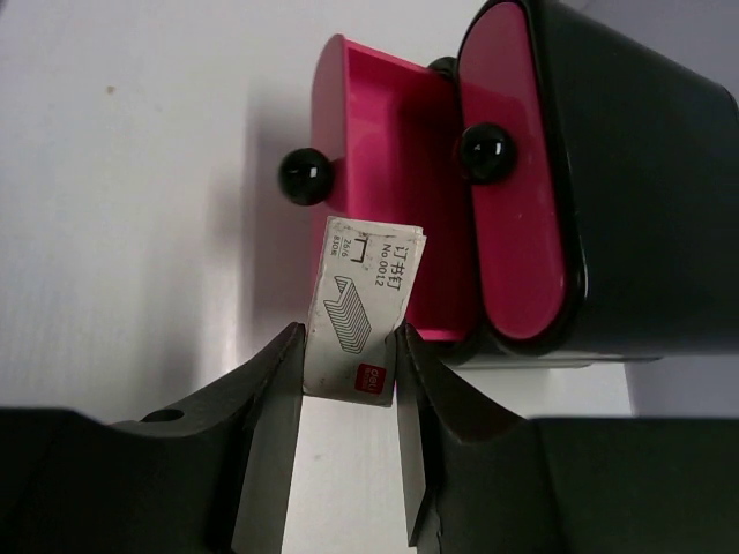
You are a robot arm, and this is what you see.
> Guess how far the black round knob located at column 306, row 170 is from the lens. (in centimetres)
Estimated at 22.8 centimetres.
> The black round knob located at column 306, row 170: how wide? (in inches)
I'd estimate 1.1 inches.
